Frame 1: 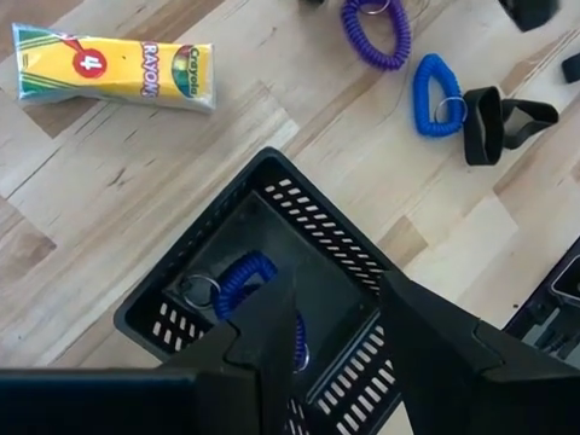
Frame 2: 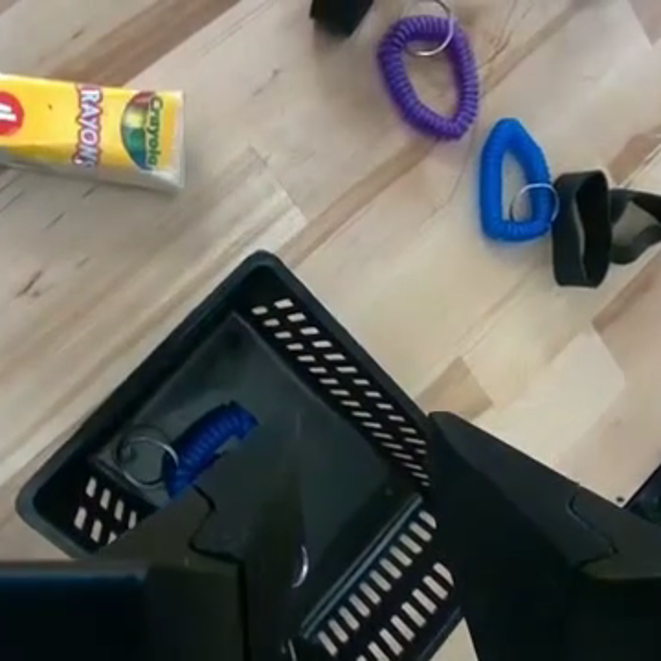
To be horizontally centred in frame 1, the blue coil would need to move left.
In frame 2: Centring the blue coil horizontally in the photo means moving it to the left.
